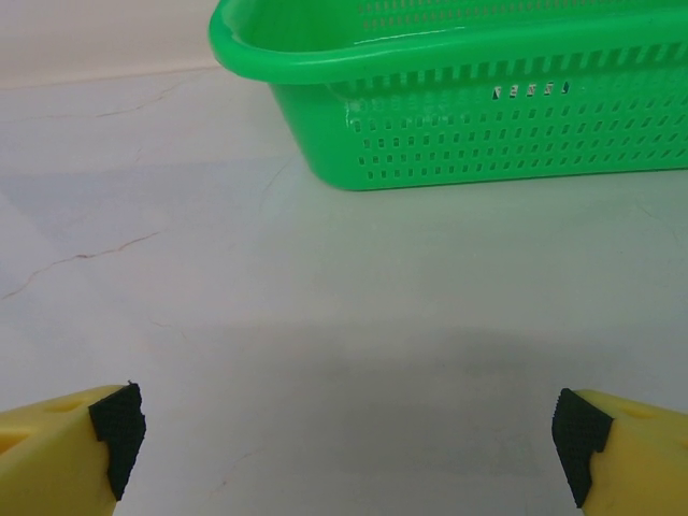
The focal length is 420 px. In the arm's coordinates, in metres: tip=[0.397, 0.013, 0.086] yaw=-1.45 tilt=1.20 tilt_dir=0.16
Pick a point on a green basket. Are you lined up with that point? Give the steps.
Green basket: at (400, 91)
Going straight down, the gripper lands at: (367, 491)
Error right in the picture ≈ 0.024 m
Error up in the picture ≈ 0.140 m
Picture right, in the arm's axes = (cos(yaw), sin(yaw)) = (cos(-1.45), sin(-1.45)) = (0.121, -0.993)
Picture up, in the arm's axes = (-sin(yaw), cos(yaw)) = (0.993, 0.121)
Move = error right × picture right + error up × picture up = 0.024 × (0.121, -0.993) + 0.140 × (0.993, 0.121) = (0.142, -0.007) m
New position = tip + move = (0.397, 0.013) + (0.142, -0.007) = (0.539, 0.006) m
Length of the move = √(0.142² + (-0.007)²) = 0.142 m
Lined up (within 0.02 m)? 0.142 ≥ 0.02, so no
